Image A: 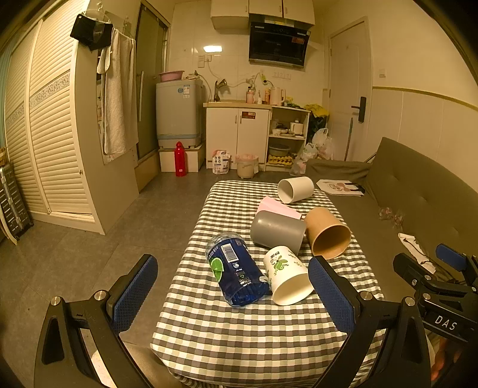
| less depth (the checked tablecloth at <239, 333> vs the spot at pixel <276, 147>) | The checked tablecloth at <239, 333>. |
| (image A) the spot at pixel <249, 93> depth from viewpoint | 1.84 m. |
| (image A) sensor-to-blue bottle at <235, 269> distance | 0.24 m. |
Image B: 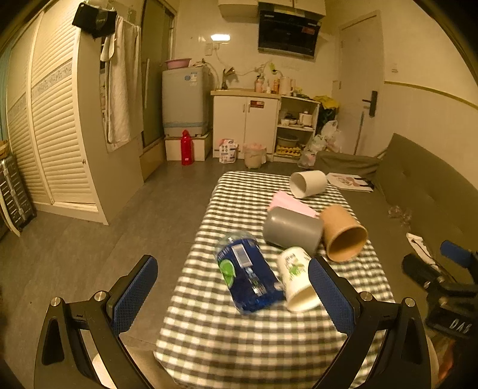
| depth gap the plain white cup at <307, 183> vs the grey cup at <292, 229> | 0.17 m. |
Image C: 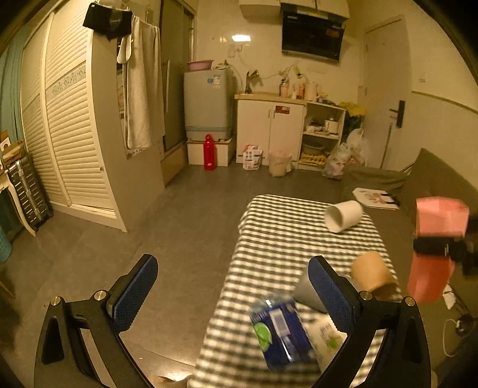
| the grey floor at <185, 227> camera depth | 1.19 m. |
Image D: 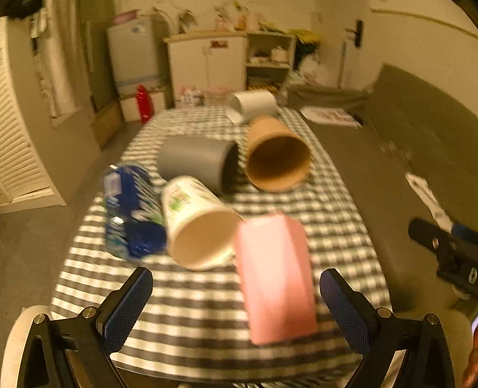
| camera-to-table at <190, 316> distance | 0.15 m. |
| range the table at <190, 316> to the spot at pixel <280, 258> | 0.10 m. |
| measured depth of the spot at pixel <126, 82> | 1.55 m. |
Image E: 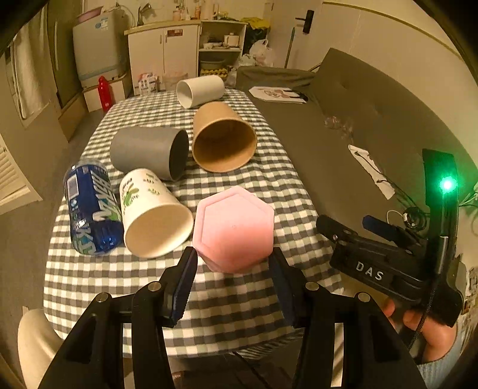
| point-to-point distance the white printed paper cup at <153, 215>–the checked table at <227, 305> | 0.11 m. |
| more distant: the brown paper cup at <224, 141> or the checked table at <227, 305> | The brown paper cup. |
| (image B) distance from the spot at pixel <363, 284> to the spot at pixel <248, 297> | 0.23 m. |
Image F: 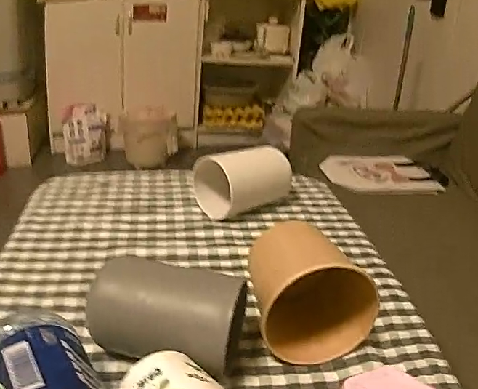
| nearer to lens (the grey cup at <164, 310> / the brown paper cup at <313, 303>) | The grey cup. |
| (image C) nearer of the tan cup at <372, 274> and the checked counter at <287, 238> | The tan cup. |
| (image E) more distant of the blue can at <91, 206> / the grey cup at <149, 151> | The grey cup. |
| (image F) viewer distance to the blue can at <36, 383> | 0.20 m. |
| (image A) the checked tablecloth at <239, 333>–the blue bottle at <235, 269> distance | 0.09 m. |
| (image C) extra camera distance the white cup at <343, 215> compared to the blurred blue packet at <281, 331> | 0.20 m. |
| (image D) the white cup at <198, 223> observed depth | 0.16 m. |
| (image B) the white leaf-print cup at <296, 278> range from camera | 0.22 m. |
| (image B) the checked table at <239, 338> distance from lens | 0.19 m. |
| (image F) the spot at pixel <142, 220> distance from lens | 0.49 m. |
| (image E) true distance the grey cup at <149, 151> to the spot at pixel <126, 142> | 0.04 m. |
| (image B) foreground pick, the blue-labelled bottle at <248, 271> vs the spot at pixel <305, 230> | The blue-labelled bottle at <248, 271>. |
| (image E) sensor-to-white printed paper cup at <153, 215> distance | 0.15 m. |
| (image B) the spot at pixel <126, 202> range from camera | 1.31 m. |
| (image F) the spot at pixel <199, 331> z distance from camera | 0.26 m. |
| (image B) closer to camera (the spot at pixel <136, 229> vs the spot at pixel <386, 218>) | The spot at pixel <386, 218>. |
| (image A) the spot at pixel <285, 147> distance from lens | 2.14 m. |
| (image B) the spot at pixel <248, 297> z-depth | 0.19 m. |
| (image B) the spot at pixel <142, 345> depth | 0.52 m. |
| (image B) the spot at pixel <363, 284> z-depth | 0.25 m. |
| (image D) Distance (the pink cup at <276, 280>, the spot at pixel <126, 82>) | 2.13 m. |
